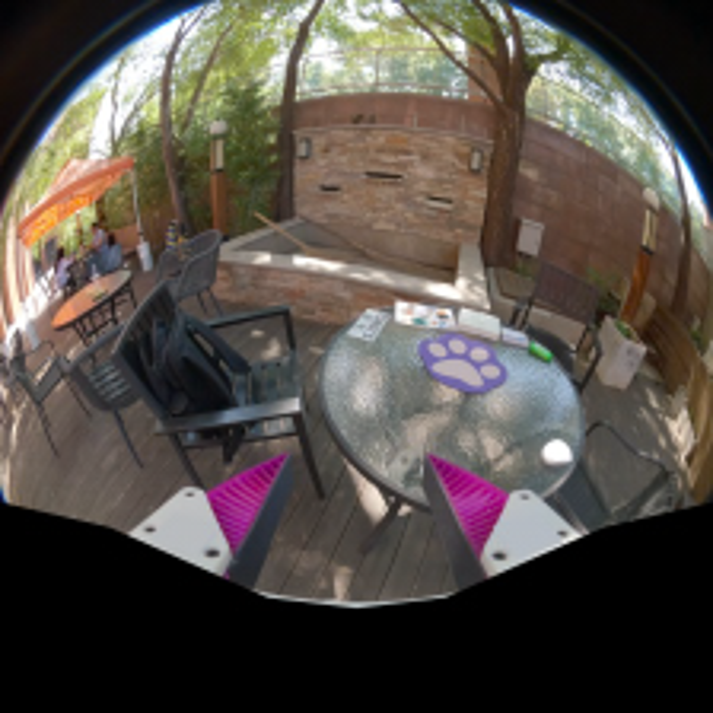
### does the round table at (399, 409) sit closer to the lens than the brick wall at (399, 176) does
yes

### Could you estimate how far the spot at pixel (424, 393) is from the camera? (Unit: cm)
66.7

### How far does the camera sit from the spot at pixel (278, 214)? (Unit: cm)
367.2

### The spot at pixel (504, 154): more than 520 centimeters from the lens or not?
no

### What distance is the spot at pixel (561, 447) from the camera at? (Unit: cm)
48.7

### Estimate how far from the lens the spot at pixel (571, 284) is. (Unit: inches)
52.6

